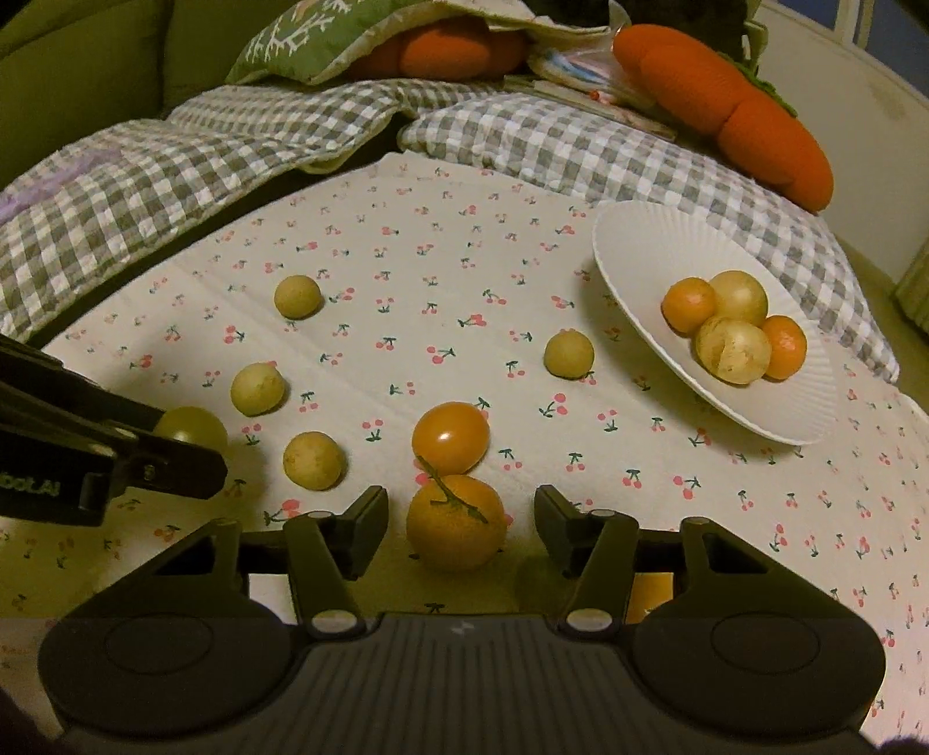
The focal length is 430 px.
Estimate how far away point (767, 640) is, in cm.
4.3
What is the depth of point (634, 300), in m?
0.251
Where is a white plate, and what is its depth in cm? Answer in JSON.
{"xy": [645, 273], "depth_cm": 27.2}
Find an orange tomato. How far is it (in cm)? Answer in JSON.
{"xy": [450, 437], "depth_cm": 18.1}
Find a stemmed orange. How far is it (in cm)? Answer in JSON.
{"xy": [456, 520], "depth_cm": 15.1}
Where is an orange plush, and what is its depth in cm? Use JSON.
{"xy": [726, 105], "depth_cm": 34.0}
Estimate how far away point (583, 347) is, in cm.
22.9
